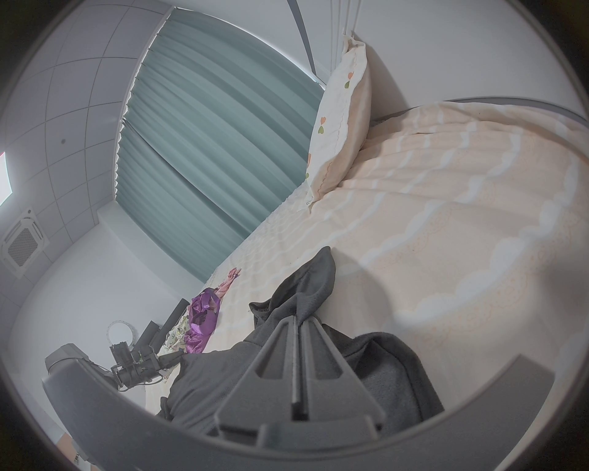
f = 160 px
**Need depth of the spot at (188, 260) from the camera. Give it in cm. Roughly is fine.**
~221 cm

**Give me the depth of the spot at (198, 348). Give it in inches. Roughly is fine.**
~13 in

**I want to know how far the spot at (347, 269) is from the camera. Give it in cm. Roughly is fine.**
~16 cm

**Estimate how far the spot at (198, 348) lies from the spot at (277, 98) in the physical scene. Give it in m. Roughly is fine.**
~1.57 m

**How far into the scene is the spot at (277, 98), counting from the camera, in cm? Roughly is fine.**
~103 cm

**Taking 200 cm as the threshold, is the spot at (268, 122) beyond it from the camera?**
no

